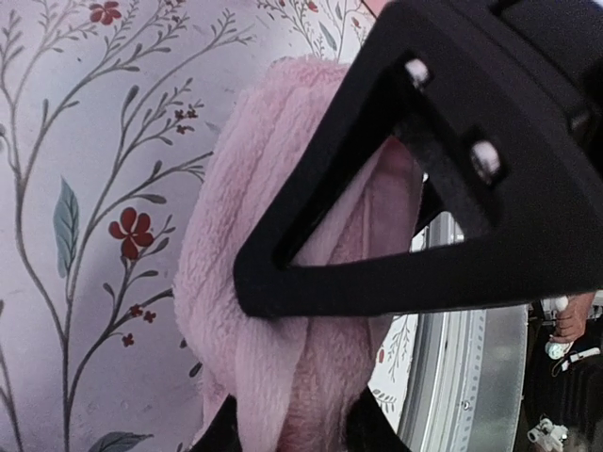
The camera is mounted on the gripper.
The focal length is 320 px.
(1) Report the depth value at the pink towel at [209, 268]. (Unit: cm) Return JSON.
Solution: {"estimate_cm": 8.0}
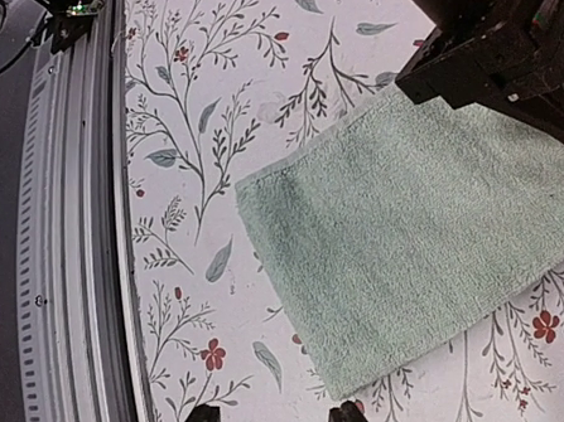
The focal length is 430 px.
(2) Report the depth value at the metal rail at [77, 280]. (Unit: cm) Return JSON.
Solution: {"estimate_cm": 32.7}
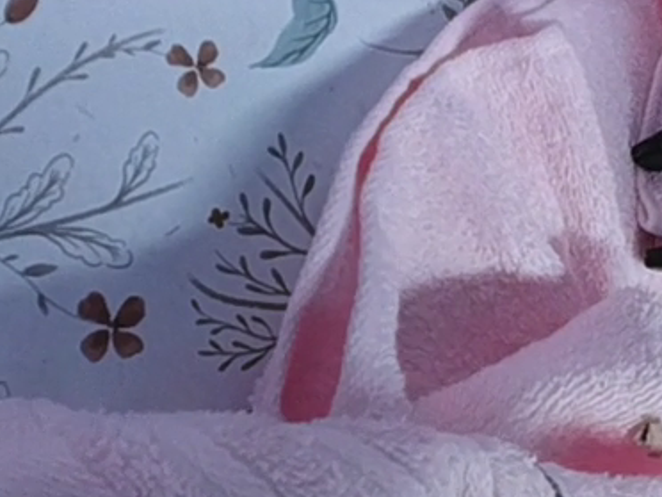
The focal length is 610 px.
(3) Report the depth value at the pink towel at [506, 309]. (Unit: cm) Return JSON.
Solution: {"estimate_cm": 14.8}
